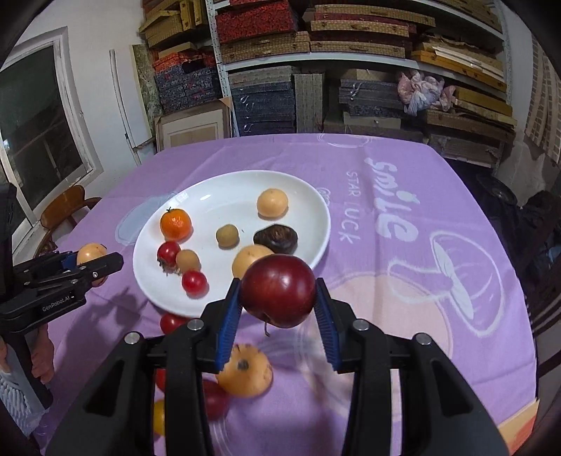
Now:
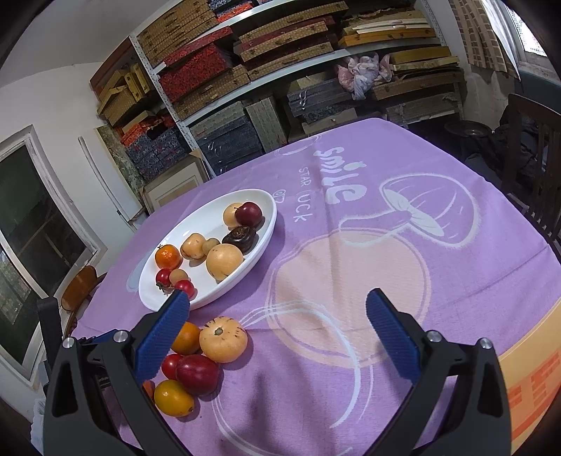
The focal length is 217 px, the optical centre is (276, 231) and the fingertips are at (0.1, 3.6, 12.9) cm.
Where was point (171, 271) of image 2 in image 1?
[180, 249]
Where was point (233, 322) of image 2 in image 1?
[262, 358]
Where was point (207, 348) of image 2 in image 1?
[225, 381]
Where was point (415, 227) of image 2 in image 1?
[453, 300]
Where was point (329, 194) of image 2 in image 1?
[381, 222]
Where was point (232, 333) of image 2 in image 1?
[260, 372]
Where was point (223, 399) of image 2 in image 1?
[229, 430]
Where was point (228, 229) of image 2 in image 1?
[258, 217]
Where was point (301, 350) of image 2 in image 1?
[330, 402]
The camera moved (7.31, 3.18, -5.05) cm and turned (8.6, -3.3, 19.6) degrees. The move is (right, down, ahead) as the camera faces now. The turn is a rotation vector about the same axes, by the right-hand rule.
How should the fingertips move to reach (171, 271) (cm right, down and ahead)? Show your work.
In image 1: (180, 249)
Lens distortion: significant, but it mostly cancels in the depth
With the camera's turn undone = (180, 249) rotated by (-8.6, 3.3, -19.6) degrees = (209, 311)
Shift in y = 311 - 271 = 40 px
Pixels from centre = 311 - 231 = 80 px
Depth = (focal length · move down - pixels from centre · move ahead) / shift = (217 · 3.18 - 80 · (-5.05)) / 40 = (690.06 - (-404)) / 40 = 1094.06 / 40 = 27.4 cm
Right of the camera ≈ -14.7 cm
Down from the camera ≈ 5.6 cm
From the fingertips = (right, down, depth) - fingertips = (-14.7, 5.6, 27.4) - (0.1, 3.6, 12.9) = (-14.8, 2.0, 14.5) cm
Between the fingers? no
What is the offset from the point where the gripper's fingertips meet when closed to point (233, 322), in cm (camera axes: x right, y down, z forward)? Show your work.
In image 1: (262, 358)
Lens distortion: too large to triangulate
Depth ≈ 17.9 cm
Right of the camera ≈ -3.9 cm
Down from the camera ≈ 8.2 cm
From the fingertips = (right, down, depth) - fingertips = (-3.9, 8.2, 17.9) - (0.1, 3.6, 12.9) = (-4.0, 4.6, 5.0) cm
Between the fingers? no
